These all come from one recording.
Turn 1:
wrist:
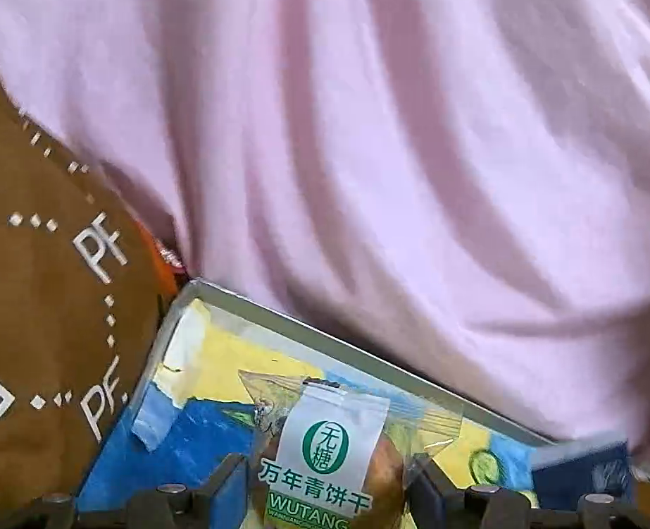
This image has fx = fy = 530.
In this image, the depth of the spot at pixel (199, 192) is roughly 0.340 m.
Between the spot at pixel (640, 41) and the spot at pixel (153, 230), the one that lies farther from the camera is the spot at pixel (640, 41).
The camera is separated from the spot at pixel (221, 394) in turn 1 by 0.322 m.
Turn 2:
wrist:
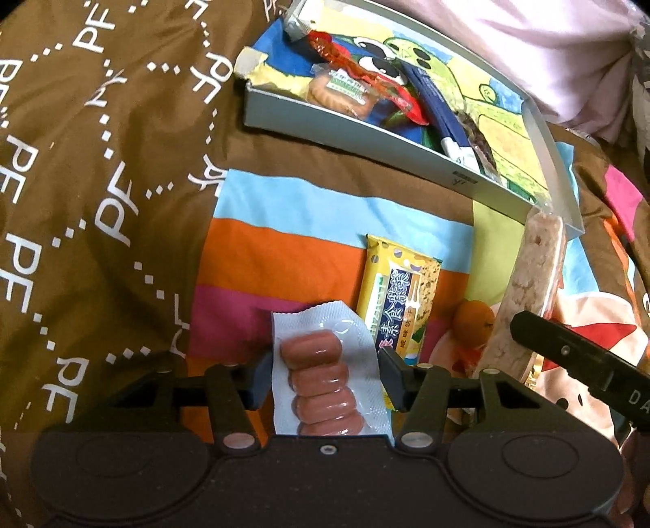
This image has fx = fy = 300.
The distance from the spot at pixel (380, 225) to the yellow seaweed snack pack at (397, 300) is 0.056 m.
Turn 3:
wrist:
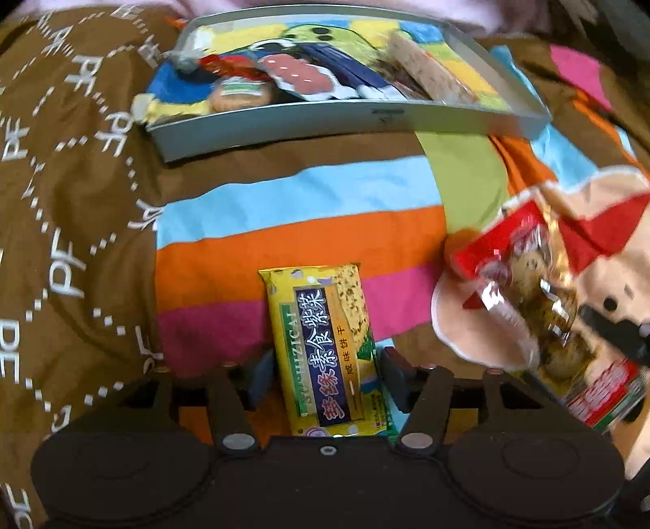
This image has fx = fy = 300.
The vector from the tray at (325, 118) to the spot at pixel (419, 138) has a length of 0.078 m.
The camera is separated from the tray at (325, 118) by 0.191 m.
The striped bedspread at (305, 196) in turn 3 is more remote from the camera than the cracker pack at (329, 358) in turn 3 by 0.054 m.
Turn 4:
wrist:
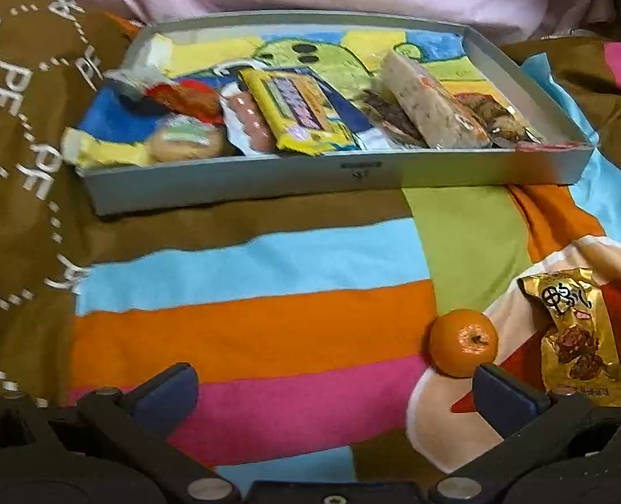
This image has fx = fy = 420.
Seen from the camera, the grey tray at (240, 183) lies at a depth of 0.246 m.
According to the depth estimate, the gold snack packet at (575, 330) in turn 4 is 0.210 m from the camera.
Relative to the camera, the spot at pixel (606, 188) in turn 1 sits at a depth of 0.441 m.
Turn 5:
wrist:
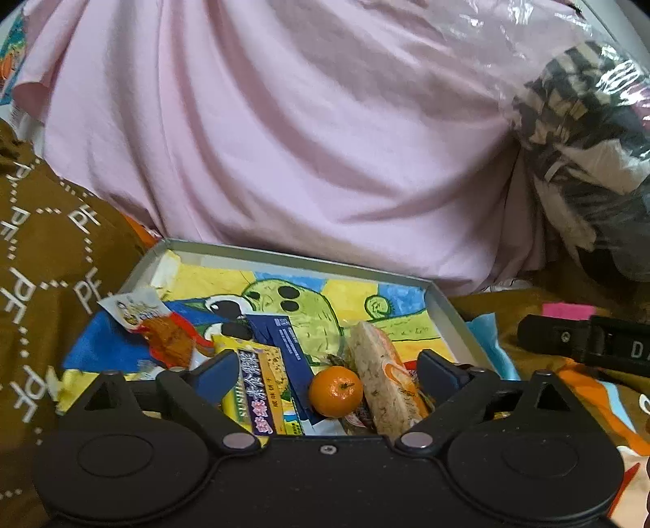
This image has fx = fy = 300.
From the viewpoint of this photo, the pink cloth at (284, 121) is 0.348 m away.
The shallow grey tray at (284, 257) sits 0.361 m from the camera.
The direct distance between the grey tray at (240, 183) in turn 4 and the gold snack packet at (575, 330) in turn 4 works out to 0.216 m.
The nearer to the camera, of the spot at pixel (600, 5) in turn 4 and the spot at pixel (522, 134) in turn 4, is the spot at pixel (522, 134) in turn 4.
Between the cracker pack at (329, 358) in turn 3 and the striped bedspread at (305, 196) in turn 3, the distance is 0.106 m.
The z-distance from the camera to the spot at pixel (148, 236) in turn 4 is 0.246 m.
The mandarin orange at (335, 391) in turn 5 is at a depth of 0.195 m.
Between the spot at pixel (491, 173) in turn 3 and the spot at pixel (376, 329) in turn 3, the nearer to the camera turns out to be the spot at pixel (376, 329) in turn 3.
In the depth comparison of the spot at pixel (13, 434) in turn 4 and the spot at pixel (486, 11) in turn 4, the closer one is the spot at pixel (13, 434) in turn 4.
